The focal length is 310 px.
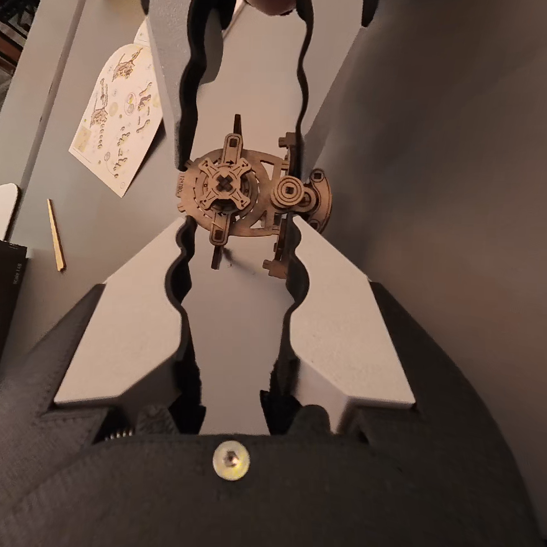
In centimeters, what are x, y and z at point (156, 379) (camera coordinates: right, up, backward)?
(-2.6, -2.3, -6.8)

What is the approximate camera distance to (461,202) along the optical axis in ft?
0.547

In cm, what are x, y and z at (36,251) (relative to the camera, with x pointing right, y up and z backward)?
(-26.7, 2.5, -31.7)

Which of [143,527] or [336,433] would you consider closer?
[143,527]

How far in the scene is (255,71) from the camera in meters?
0.240

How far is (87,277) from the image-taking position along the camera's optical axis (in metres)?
0.273

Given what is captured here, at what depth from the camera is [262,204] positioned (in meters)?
0.143

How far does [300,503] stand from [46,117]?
0.528 metres

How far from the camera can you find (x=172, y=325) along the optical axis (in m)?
0.078

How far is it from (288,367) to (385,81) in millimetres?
199

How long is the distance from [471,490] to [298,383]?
0.033 metres

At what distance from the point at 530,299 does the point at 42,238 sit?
412mm

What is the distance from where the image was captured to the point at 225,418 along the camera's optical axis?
0.194m

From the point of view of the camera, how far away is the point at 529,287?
0.151 metres

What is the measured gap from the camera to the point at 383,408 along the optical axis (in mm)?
67

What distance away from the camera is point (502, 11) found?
0.175 metres

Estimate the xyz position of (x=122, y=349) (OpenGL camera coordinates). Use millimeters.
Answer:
(-36, -18, -72)

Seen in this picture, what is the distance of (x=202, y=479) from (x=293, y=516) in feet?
0.047
